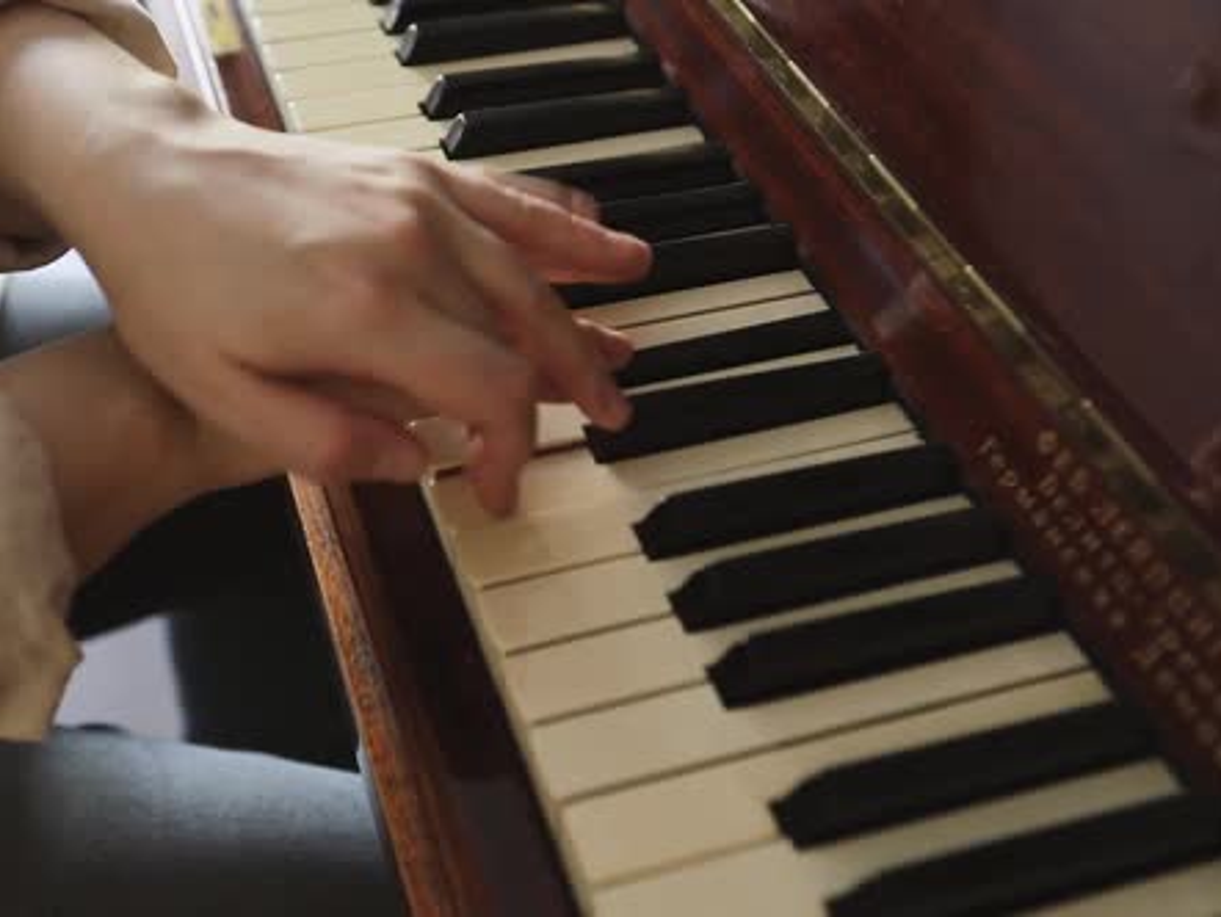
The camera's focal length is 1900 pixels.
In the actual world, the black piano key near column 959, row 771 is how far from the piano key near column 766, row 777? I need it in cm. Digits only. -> 4.8
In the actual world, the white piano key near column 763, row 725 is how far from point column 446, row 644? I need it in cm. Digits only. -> 8.8
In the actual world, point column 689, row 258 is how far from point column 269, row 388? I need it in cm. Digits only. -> 15.8
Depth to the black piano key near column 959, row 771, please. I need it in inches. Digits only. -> 18.4
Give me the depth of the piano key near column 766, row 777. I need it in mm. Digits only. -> 468
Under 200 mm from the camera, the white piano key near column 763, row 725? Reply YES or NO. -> NO
